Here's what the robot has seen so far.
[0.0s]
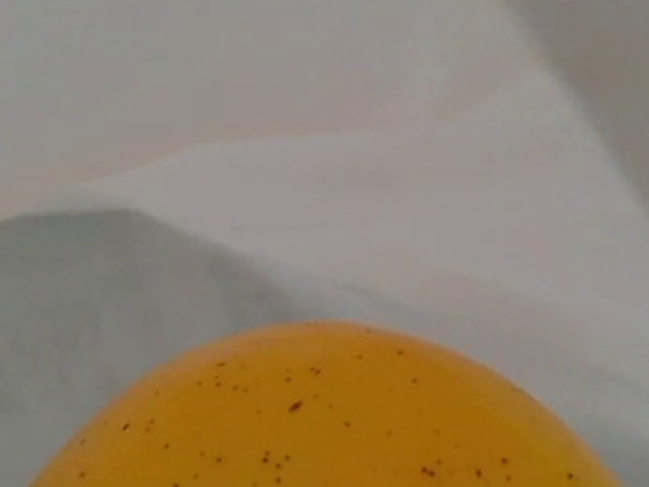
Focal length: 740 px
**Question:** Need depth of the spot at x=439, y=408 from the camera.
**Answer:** 7.6 centimeters from the camera.

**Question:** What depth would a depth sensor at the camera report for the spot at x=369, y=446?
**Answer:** It's about 7.1 centimeters away.

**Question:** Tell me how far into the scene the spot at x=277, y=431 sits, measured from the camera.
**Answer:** 7.2 centimeters from the camera.

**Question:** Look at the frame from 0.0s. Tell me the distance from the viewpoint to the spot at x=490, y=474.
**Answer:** Roughly 7.2 centimeters.

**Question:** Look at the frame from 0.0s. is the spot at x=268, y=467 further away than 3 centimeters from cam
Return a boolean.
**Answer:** true

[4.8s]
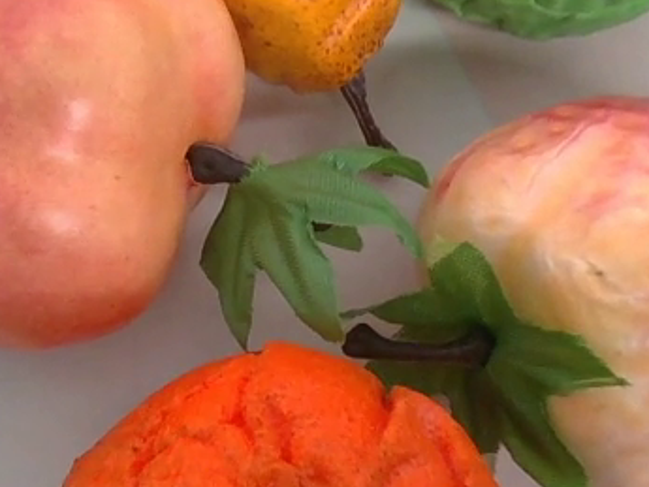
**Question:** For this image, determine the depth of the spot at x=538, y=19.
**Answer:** Approximately 12.8 centimeters.

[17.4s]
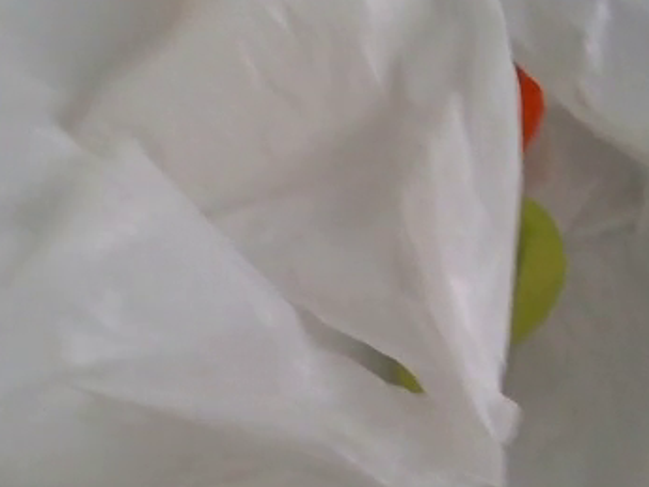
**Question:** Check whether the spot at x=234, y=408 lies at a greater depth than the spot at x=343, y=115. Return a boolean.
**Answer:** false

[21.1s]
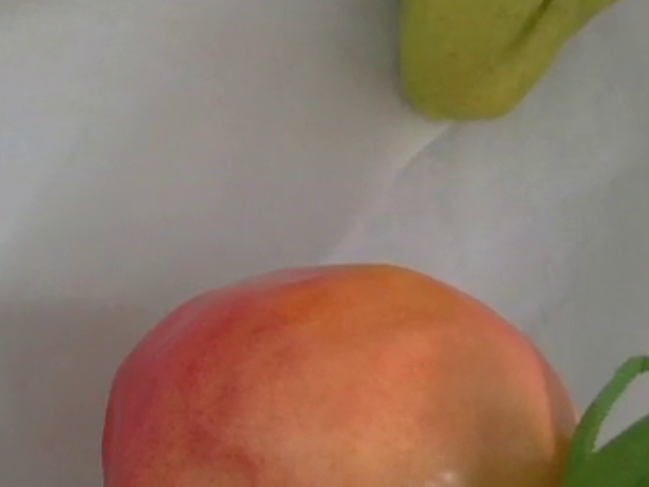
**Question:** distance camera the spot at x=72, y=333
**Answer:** Maybe 13.9 centimeters.

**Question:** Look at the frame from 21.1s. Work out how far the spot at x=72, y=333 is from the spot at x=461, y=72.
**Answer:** Roughly 10.4 centimeters.

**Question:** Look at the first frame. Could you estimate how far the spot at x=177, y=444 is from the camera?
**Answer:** Depth: 7.2 centimeters.

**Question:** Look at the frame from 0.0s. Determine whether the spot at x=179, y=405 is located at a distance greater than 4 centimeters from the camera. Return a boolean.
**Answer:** true

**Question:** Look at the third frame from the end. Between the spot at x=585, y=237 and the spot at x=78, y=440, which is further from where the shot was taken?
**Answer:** The spot at x=78, y=440 is the more distant one.

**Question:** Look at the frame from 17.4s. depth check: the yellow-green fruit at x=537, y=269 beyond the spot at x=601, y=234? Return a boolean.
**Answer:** false

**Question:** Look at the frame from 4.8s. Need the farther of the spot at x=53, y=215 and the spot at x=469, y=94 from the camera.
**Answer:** It would be the spot at x=469, y=94.

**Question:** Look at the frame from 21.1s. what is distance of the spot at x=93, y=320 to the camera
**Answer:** It's roughly 14.1 centimeters from the lens.

